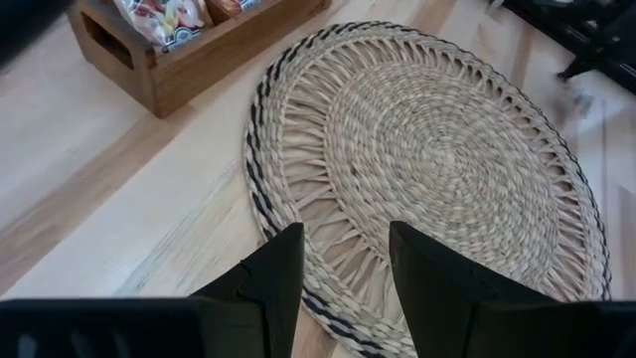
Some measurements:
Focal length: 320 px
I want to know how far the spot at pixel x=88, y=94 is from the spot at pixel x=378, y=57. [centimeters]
27 centimeters
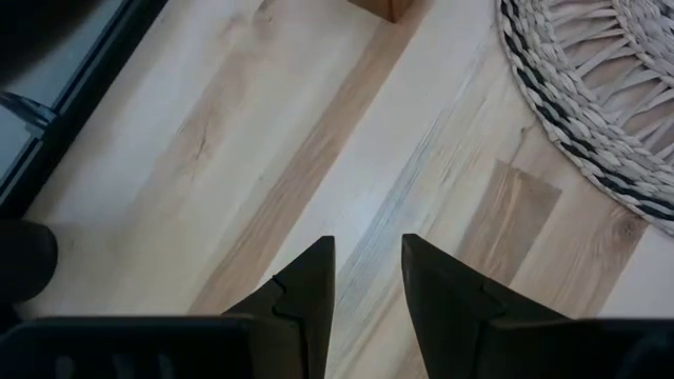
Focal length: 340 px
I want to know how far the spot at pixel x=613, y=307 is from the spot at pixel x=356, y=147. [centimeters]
17 centimeters
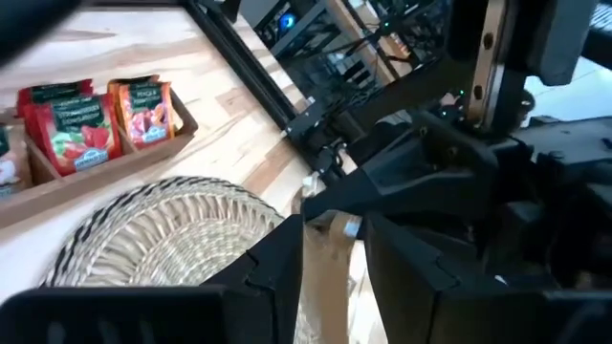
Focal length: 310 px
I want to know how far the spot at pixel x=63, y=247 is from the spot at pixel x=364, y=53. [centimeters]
167 centimeters
